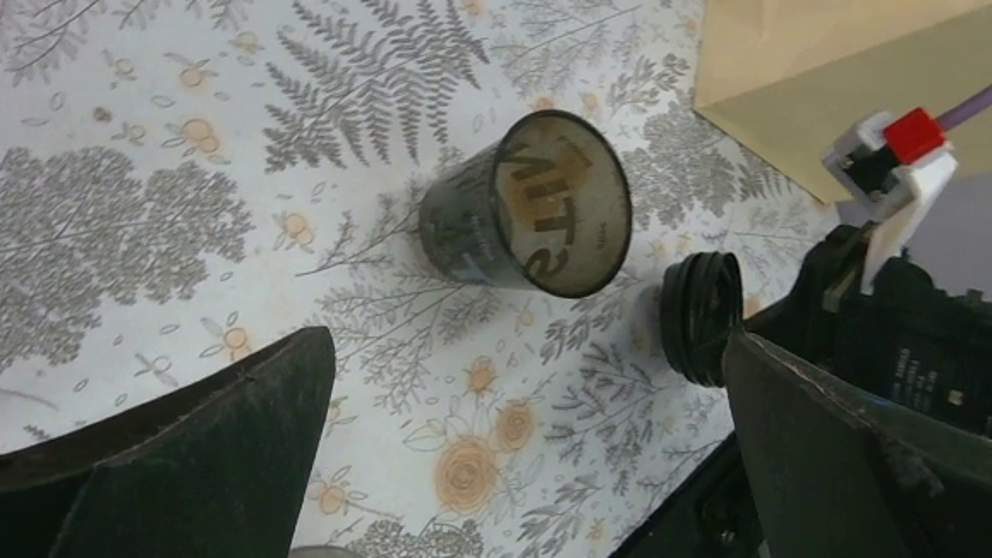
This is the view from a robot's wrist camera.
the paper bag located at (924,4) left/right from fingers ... right 24.1 centimeters
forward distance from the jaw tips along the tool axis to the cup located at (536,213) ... 18.7 centimeters
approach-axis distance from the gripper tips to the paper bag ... 30.9 centimeters
